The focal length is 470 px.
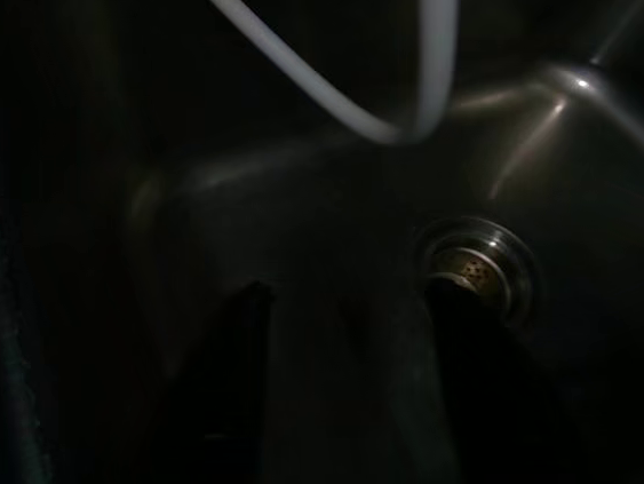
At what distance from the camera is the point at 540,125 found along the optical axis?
1.398 feet

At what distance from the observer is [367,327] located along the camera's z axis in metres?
0.308

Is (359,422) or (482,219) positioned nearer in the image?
(359,422)

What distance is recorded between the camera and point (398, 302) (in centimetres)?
32.2

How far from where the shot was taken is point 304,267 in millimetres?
323

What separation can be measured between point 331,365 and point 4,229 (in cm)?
21.2

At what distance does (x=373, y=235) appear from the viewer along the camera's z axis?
1.136 ft

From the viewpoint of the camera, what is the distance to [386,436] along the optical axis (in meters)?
0.273

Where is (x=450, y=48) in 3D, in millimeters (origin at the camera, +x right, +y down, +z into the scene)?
(38, -57, 137)

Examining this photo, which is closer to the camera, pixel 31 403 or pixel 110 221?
pixel 31 403

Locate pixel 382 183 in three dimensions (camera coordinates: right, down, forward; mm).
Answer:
(48, -46, 370)

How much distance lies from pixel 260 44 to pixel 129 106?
0.269 ft

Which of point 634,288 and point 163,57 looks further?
point 634,288

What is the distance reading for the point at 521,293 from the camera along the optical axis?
0.345 metres

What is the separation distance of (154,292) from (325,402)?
120 millimetres

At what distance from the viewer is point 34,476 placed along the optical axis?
81 millimetres

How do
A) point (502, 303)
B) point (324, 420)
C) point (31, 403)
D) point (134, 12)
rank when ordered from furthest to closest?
1. point (502, 303)
2. point (324, 420)
3. point (134, 12)
4. point (31, 403)

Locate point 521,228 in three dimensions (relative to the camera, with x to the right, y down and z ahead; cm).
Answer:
(15.8, -1.1, 37.2)

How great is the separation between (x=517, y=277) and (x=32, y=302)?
0.323 m

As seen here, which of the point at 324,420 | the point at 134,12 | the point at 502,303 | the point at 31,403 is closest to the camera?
the point at 31,403

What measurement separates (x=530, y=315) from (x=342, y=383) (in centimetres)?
14.9

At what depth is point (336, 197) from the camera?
35.5 cm

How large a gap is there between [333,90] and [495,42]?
0.237m
